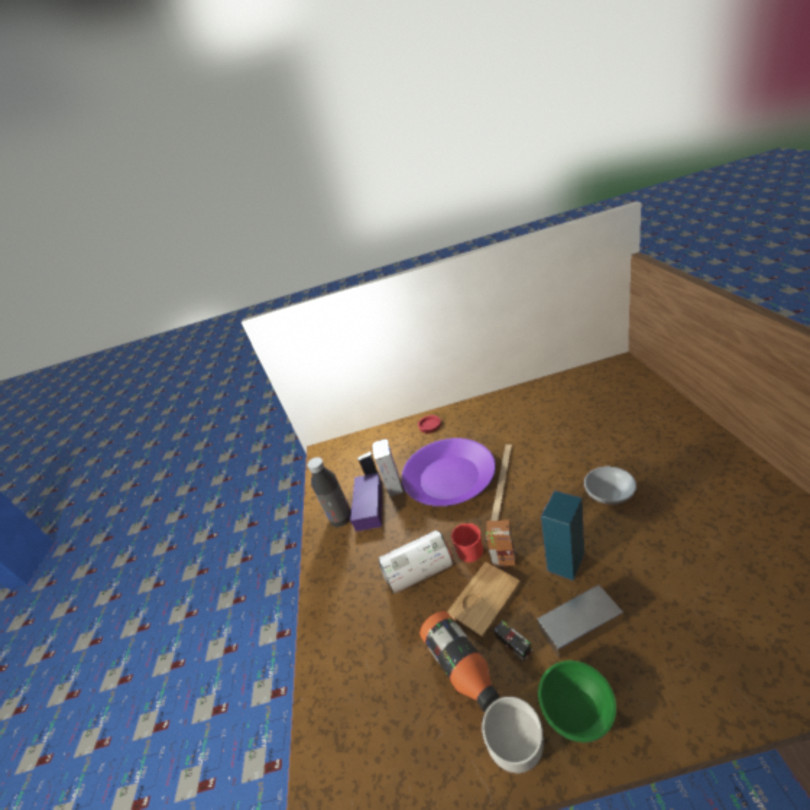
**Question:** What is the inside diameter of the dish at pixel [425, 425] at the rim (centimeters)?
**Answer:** ~5.1 cm

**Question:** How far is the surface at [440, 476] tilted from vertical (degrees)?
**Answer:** ~90°

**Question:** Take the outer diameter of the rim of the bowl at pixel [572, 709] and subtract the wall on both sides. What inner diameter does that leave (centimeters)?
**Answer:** ~8.7 cm

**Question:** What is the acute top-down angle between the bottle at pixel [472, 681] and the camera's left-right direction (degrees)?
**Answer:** ~59°

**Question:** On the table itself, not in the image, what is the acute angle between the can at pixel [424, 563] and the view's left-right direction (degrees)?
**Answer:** ~20°

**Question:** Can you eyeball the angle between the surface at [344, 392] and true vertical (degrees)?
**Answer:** ~0°

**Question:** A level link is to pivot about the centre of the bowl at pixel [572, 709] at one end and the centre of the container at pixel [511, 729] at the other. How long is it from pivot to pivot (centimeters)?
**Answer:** ~9.1 cm

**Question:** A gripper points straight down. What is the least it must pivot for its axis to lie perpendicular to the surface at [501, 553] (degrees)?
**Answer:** ~90°

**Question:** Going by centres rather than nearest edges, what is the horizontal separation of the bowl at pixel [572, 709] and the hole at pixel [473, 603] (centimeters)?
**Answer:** ~20.0 cm

